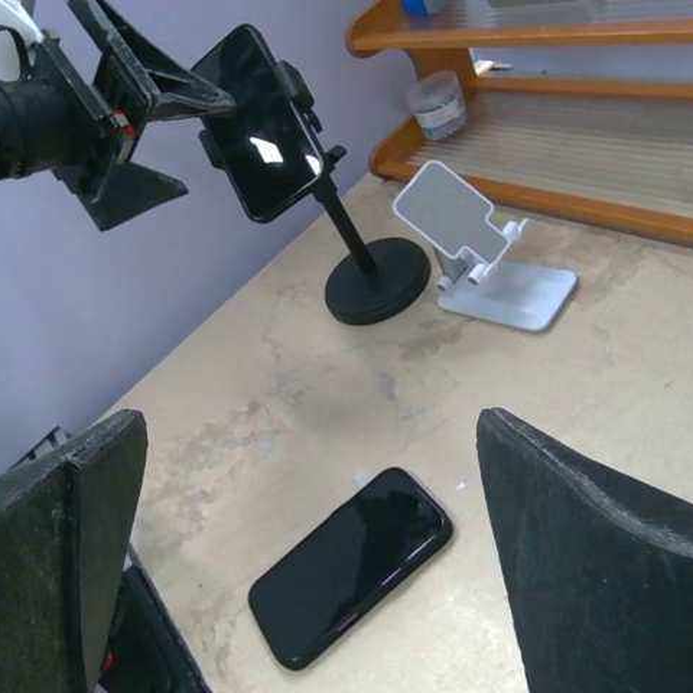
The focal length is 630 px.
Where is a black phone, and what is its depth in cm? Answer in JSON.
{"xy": [266, 143], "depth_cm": 47.4}
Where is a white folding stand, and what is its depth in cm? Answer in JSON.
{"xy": [511, 295], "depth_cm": 53.6}
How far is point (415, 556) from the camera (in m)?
0.421
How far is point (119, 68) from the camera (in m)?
0.379
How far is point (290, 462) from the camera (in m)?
0.542
